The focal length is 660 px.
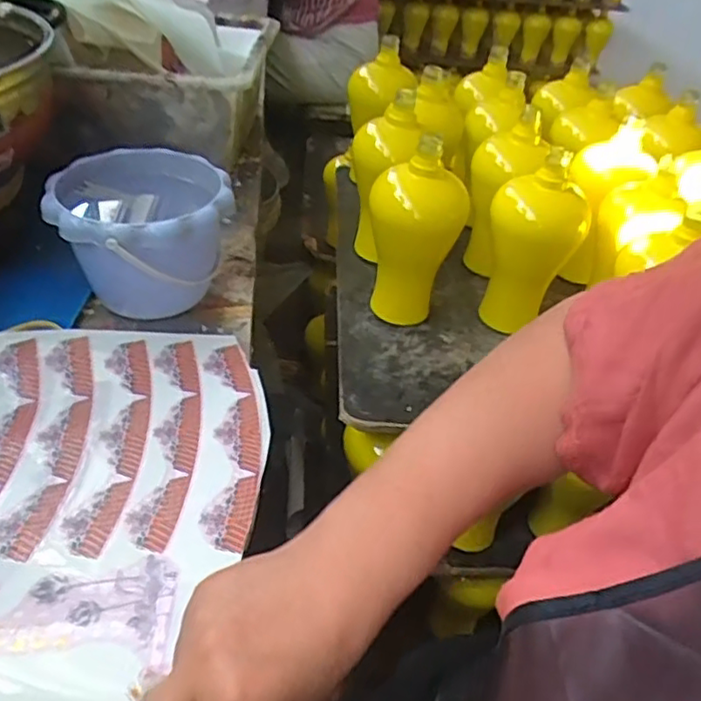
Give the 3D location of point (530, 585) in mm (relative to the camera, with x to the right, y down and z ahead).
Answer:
(77, 100, 281)

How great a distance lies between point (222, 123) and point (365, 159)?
6.64 inches

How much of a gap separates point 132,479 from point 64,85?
0.509 meters

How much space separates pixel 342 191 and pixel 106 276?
497 mm

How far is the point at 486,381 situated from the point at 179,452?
9.49 inches

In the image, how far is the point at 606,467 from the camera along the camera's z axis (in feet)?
1.159

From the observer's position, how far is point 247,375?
0.558 metres

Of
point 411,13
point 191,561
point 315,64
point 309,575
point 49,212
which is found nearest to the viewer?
point 309,575

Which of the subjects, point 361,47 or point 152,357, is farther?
point 361,47

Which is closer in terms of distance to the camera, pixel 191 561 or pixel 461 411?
pixel 461 411

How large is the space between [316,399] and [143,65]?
2.228 ft

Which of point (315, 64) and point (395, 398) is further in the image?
point (315, 64)

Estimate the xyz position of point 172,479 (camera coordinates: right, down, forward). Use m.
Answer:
(-0.128, 0.093, 0.472)

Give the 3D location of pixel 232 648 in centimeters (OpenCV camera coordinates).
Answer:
(-5.3, 13.3, 29.4)

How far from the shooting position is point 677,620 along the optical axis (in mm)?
201

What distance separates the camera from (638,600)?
21.5cm

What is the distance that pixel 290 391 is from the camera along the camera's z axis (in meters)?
1.234

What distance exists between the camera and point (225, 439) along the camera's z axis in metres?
0.507

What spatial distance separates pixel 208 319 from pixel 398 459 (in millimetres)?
313

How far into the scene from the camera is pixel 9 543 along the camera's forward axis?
422mm

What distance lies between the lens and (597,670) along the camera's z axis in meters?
0.210

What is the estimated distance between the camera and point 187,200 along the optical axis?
63.2 cm

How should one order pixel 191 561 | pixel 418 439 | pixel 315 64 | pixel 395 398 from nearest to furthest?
pixel 418 439
pixel 191 561
pixel 395 398
pixel 315 64
